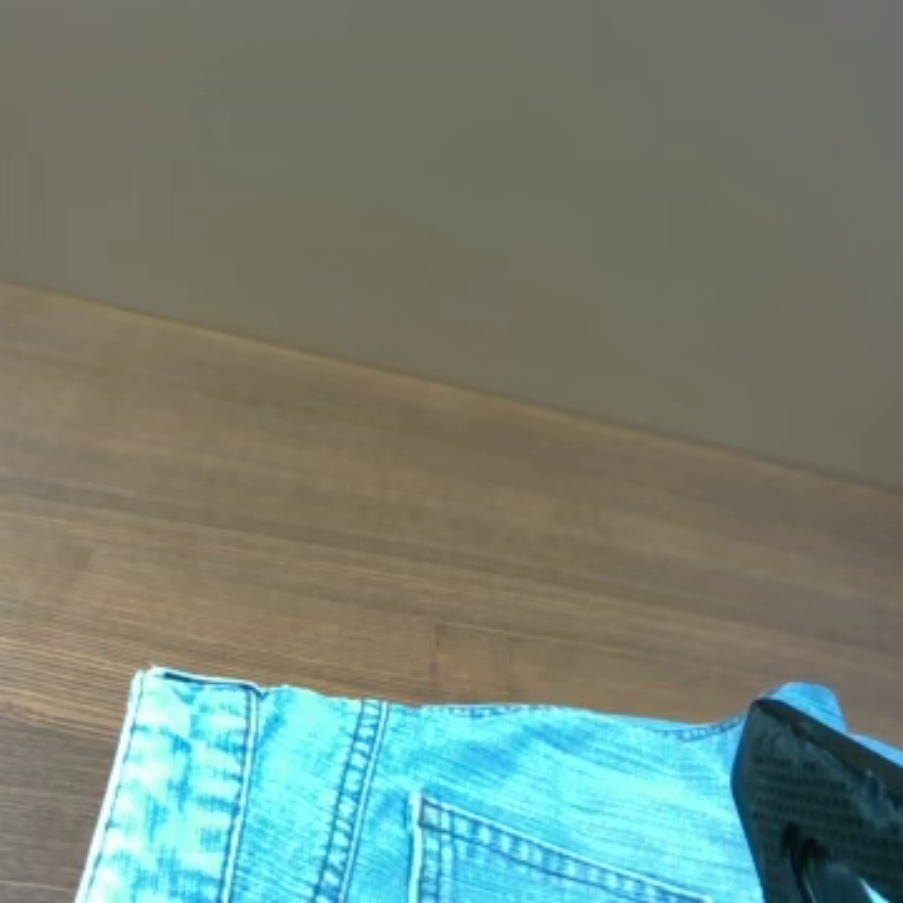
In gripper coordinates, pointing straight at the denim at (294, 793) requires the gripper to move down.
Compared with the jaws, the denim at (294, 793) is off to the left.
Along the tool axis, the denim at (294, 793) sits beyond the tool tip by 13 cm.
